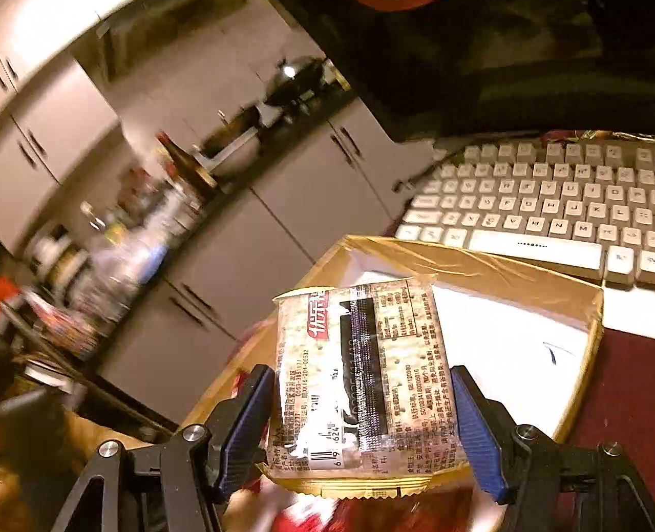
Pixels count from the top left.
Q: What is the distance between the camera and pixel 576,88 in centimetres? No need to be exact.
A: 20 centimeters.
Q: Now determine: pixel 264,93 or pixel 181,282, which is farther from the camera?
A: That's pixel 264,93.
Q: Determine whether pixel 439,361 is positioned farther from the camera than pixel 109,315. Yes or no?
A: No
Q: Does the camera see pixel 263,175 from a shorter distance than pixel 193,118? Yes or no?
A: Yes
